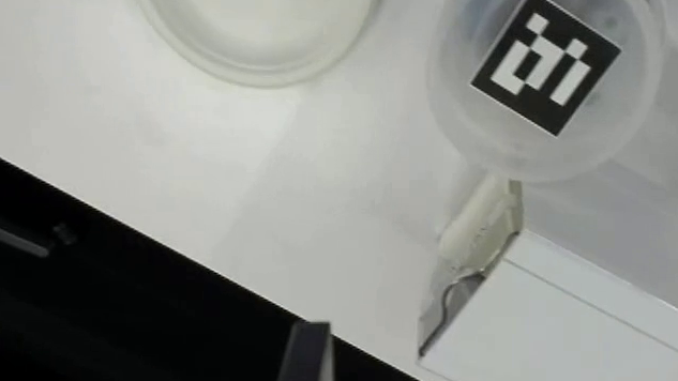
Q1. Say which is more distant from the camera: the spot at (x=611, y=345) or the spot at (x=116, y=269). Answer in JSON.
A1. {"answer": "spot at (x=116, y=269)"}

Q2. Say how far the tub at (x=500, y=127) is from the spot at (x=260, y=371). [m] Round it. Answer in JSON.
A2. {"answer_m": 1.49}

Q3. Can you tell how much farther the camera is from the spot at (x=260, y=371) than from the spot at (x=476, y=252)? [m] Round it. Answer in JSON.
A3. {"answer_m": 1.37}

